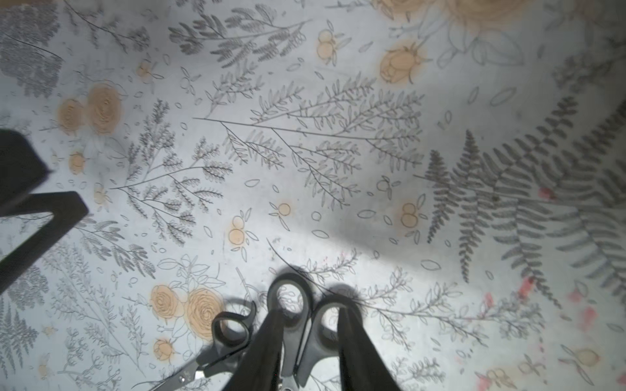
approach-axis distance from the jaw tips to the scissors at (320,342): 28 mm
